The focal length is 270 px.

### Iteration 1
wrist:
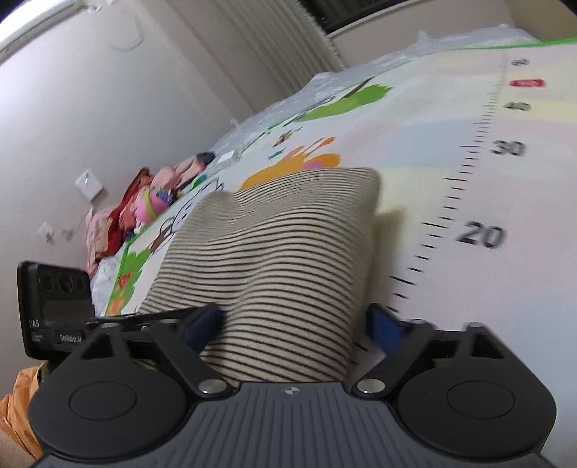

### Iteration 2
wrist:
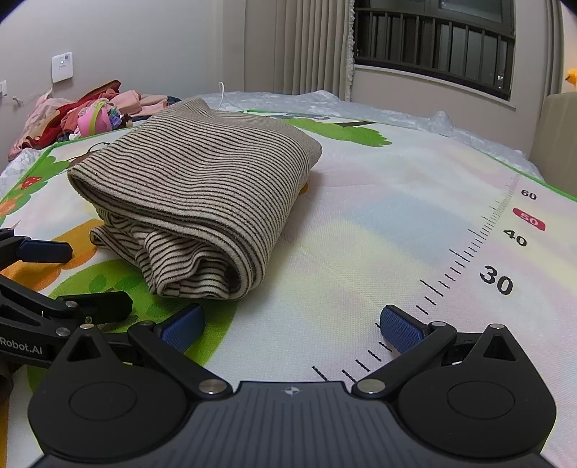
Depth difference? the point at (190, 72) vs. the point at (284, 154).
125.9cm behind.
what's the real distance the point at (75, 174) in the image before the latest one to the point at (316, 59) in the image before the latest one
About 195.2cm.
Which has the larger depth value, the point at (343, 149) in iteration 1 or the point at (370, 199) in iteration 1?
The farther one is the point at (343, 149) in iteration 1.
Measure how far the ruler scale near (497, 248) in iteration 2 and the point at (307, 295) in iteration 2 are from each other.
They're about 18.8cm apart.
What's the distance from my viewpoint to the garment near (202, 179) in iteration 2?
It's about 15.7cm away.
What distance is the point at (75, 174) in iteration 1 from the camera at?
Approximately 118.8cm.
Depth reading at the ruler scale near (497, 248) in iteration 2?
Approximately 19.9cm.
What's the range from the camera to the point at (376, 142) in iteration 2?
It's 46.2cm away.
